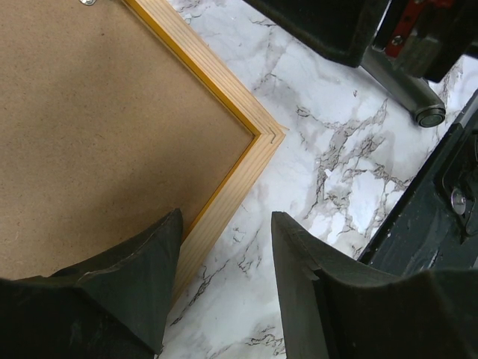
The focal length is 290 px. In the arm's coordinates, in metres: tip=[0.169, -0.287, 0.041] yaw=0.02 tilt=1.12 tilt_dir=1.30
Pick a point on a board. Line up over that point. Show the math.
Board: pixel (97, 127)
Going straight down, the gripper lands at: (215, 220)
Offset right in the image ≈ -0.062 m
Offset up in the image ≈ 0.043 m
Image right, in the arm's axes = (cos(yaw), sin(yaw)) = (cos(0.02), sin(0.02)) = (1.000, 0.020)
Image up, in the arm's axes = (-sin(yaw), cos(yaw)) = (-0.020, 1.000)
Move = offset right × image right + offset up × image up = -0.062 × (1.000, 0.020) + 0.043 × (-0.020, 1.000) = (-0.063, 0.042) m
New position = tip + move = (0.169, -0.287) + (-0.063, 0.042) = (0.106, -0.245) m
Length of the move = √((-0.063)² + 0.042²) = 0.076 m
Lined up already (within 0.02 m)? 0.076 ≥ 0.02, so no
